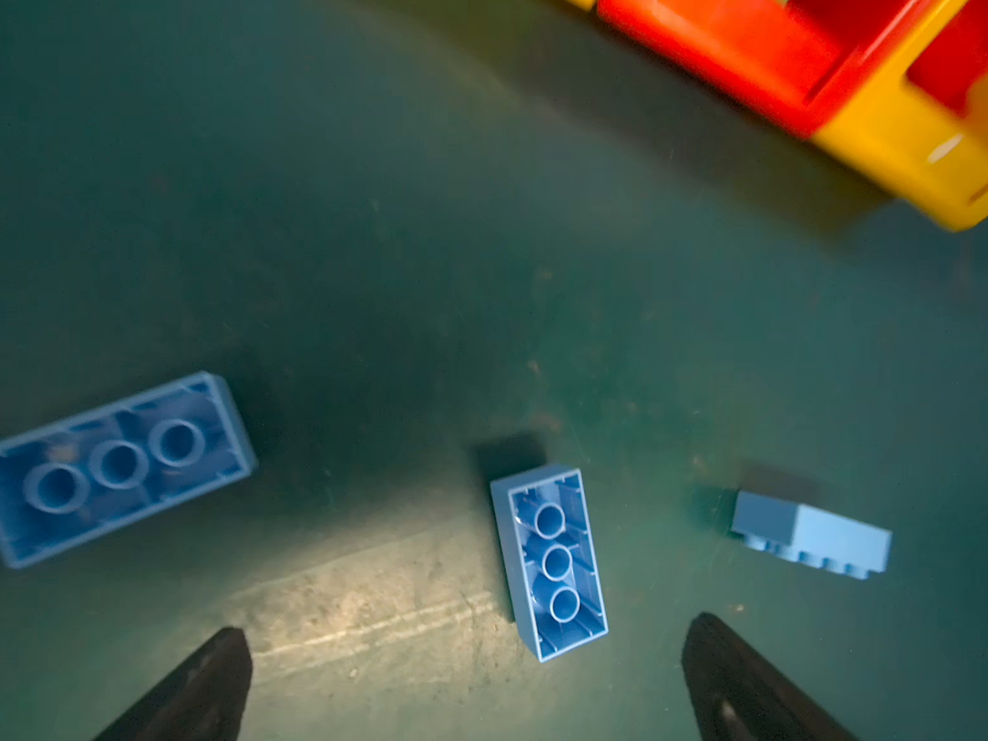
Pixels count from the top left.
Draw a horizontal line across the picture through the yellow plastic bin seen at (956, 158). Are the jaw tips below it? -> yes
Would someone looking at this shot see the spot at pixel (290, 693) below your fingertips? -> yes
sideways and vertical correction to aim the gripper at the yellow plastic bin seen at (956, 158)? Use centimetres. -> right by 24.0 centimeters / up by 8.9 centimeters
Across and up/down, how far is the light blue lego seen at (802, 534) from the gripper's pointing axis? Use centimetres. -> right by 16.0 centimeters / down by 5.5 centimeters
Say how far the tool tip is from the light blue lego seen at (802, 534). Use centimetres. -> 18.9 centimeters
